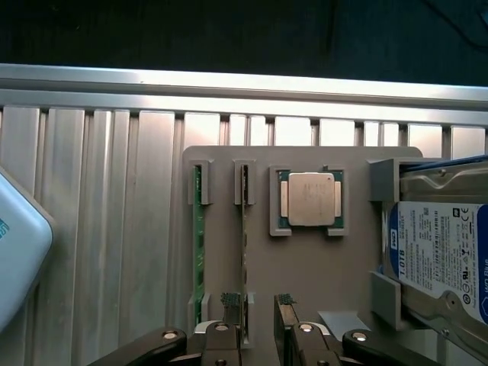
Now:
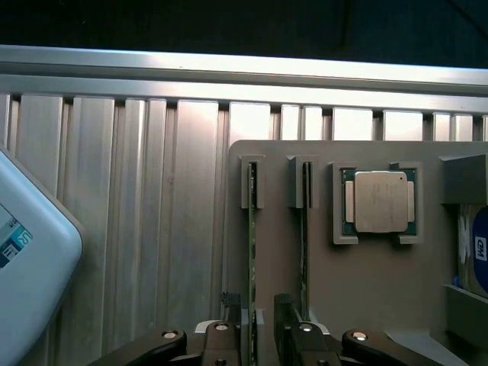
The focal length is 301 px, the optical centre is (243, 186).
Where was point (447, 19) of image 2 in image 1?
[431, 24]
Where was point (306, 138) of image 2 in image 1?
[251, 143]
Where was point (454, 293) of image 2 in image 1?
[376, 278]
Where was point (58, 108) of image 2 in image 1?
[35, 118]
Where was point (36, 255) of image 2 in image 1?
[13, 243]
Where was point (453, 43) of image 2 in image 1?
[437, 47]
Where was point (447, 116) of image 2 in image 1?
[376, 124]
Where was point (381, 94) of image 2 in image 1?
[318, 105]
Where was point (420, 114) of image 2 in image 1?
[352, 122]
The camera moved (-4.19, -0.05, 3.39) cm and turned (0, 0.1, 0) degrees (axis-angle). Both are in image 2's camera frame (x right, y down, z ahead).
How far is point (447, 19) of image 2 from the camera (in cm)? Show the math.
Same point in image 1: (431, 24)
Lens distortion: small
With the camera's turn undone = (431, 24) rotated by (0, -0.1, 0) degrees = (430, 24)
Parallax in x = 430 − 447 = -17 px
Pixels from centre = 430 − 243 = 187 px
Depth = (focal length × move right − pixels from centre × move ahead) / parallax = (301 × (-4.19) − 187 × 3.39) / (-17) = (-1261.19 − 633.93) / (-17) = -1895.12 / (-17) = 111.5 cm
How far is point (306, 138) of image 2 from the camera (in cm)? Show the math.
Same point in image 1: (251, 143)
Lens distortion: small
With the camera's turn undone = (251, 143) rotated by (0, -0.1, 0) degrees = (250, 143)
Parallax in x = 250 − 306 = -56 px
Pixels from centre = 250 − 243 = 7 px
Depth = (focal length × move right − pixels from centre × move ahead) / parallax = (301 × (-4.19) − 7 × 3.39) / (-56) = (-1261.19 − 23.73) / (-56) = -1284.92 / (-56) = 22.9 cm
